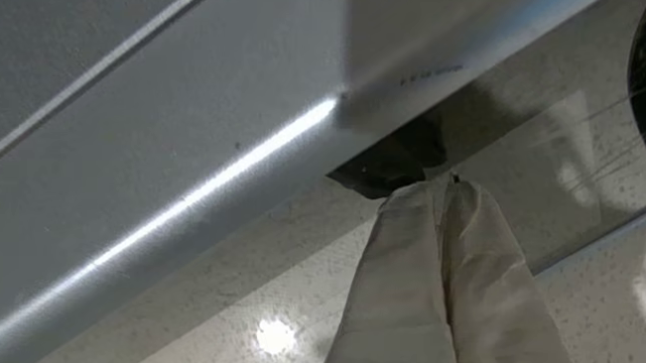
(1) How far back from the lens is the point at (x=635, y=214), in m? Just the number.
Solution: 0.314
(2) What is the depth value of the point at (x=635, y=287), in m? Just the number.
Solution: 0.308
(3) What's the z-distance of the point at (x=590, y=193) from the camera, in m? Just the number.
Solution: 0.314
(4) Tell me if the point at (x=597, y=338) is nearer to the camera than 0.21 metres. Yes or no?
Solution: no
